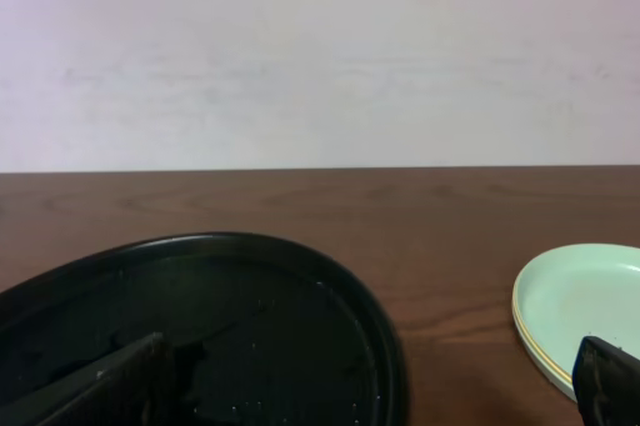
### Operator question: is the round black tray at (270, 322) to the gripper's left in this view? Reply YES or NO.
YES

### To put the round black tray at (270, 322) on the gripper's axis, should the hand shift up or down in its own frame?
down

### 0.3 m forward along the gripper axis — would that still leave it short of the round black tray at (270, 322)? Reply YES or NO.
NO

